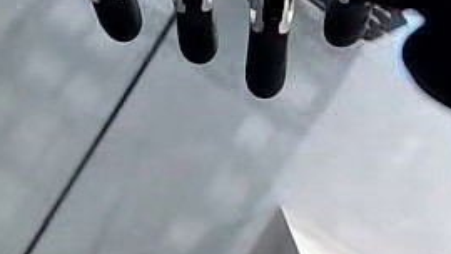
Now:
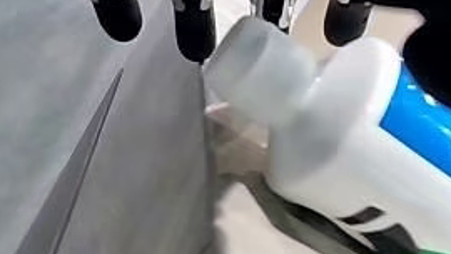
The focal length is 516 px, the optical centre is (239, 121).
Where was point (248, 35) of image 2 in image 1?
moved
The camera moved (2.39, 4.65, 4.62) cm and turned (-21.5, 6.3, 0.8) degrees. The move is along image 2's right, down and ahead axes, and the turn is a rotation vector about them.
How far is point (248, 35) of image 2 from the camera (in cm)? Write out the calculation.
Match in image 1: it moved, so can't triangulate
Depth by eye: about 10.6 cm
